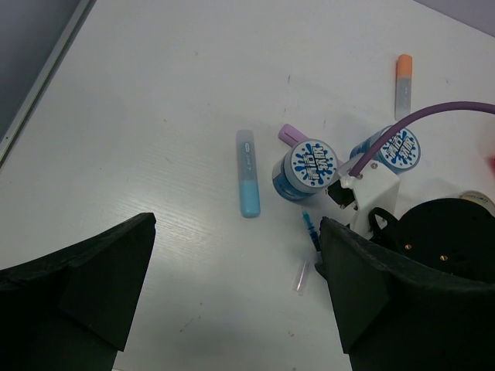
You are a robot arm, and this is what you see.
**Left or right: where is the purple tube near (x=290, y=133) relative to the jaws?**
From what I can see, right.

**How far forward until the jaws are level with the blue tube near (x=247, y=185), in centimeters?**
Approx. 17 centimeters.

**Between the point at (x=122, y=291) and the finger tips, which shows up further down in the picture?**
In the picture, the point at (x=122, y=291) appears further down.

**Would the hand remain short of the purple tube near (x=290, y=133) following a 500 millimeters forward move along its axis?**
No

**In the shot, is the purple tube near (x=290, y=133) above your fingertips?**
Yes.

